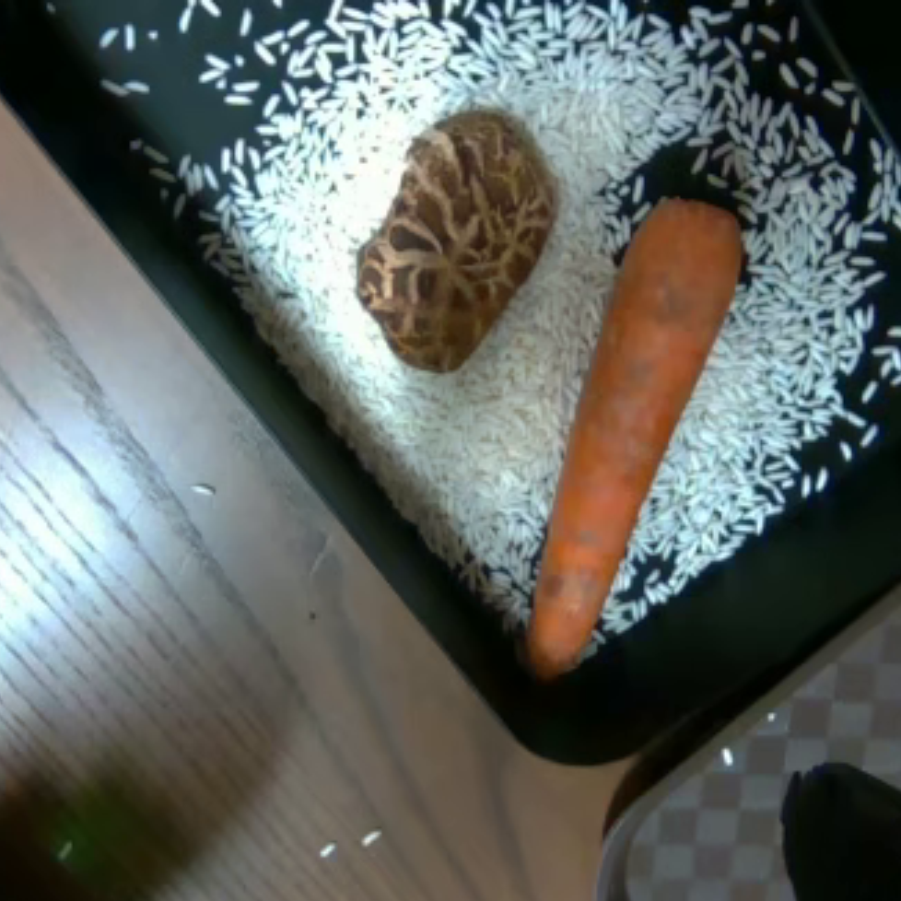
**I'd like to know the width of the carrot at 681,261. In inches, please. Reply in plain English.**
Width-wise, the carrot at 681,261 comes in at 1 inch.

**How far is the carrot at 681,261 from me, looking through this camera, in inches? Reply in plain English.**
The carrot at 681,261 lies at roughly 9 inches from the camera.

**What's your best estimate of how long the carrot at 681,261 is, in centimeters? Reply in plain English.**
Tip to tip, the carrot at 681,261 measures about 13 centimeters.

